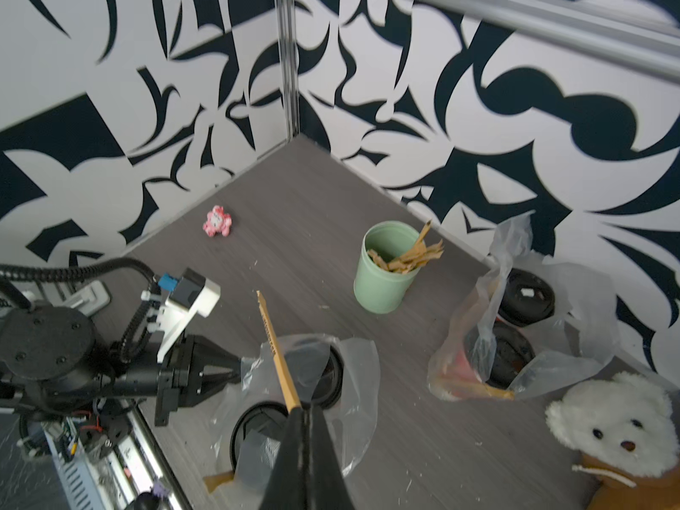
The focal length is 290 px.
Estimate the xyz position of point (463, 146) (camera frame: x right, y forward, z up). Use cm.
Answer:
(24.3, 60.9, 20.3)

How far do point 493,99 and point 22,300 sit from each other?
68.9 centimetres

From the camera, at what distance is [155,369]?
0.970 feet

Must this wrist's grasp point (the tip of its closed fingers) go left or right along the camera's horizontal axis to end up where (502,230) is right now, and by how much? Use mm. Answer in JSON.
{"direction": "right", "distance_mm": 223}

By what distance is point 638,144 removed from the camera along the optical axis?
0.446m

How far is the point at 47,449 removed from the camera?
42.9 cm

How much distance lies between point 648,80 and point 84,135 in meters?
0.883

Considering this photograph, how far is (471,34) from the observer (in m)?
0.491

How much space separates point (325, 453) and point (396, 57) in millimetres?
673

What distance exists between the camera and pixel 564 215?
1.848 feet

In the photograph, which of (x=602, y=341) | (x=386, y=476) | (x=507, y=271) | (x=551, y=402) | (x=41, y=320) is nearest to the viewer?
(x=41, y=320)

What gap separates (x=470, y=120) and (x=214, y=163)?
631 millimetres

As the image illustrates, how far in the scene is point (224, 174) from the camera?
81.9 centimetres

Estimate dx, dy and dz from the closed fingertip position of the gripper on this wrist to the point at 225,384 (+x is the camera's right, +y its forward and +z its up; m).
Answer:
(-0.137, 0.254, -0.102)

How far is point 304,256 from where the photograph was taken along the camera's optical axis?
671mm

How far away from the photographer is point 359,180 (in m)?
0.812

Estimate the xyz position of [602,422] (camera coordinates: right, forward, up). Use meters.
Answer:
(0.381, 0.465, -0.229)

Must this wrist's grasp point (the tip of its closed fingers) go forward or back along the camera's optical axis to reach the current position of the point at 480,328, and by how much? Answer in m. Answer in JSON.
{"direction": "forward", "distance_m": 0.263}

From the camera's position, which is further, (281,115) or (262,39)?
(281,115)

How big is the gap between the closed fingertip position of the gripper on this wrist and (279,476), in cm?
3.1

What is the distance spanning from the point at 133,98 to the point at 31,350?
1.689 ft

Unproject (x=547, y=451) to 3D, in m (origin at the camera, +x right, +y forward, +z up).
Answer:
(0.339, 0.512, -0.303)

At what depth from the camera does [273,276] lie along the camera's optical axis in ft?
2.096

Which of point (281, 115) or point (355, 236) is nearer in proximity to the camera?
point (355, 236)

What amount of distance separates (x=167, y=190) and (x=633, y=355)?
1079 mm

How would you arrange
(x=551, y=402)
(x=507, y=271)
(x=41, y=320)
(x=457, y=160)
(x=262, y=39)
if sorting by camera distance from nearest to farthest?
1. (x=41, y=320)
2. (x=507, y=271)
3. (x=551, y=402)
4. (x=457, y=160)
5. (x=262, y=39)
